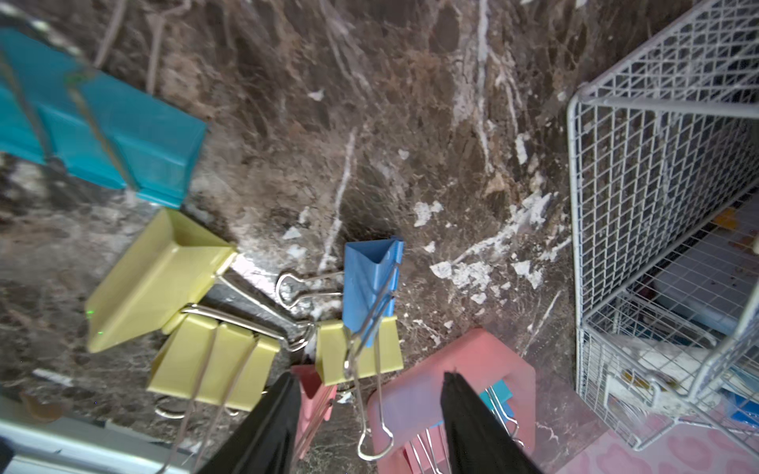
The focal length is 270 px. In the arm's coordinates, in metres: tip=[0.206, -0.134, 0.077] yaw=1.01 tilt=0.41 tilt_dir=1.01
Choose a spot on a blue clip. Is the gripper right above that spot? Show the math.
Blue clip: at (372, 259)
Going straight down, the gripper lands at: (325, 282)
Offset right in the picture: about 0.020 m
Offset up in the picture: about 0.021 m
Picture right, in the arm's axes = (cos(yaw), sin(yaw)) = (cos(1.01), sin(1.01)) = (0.532, 0.847)
Picture up, in the arm's axes = (-sin(yaw), cos(yaw)) = (-0.847, 0.532)
Move = offset right * picture right + offset up * picture up = 0.020 * (0.532, 0.847) + 0.021 * (-0.847, 0.532) = (-0.007, 0.028) m
Goal = tip + move = (0.206, -0.134) + (-0.007, 0.028) = (0.199, -0.106) m
Distance to move = sqrt((-0.007)^2 + 0.028^2) = 0.029 m
Lined up (within 0.02 m)? 0.029 >= 0.02, so no
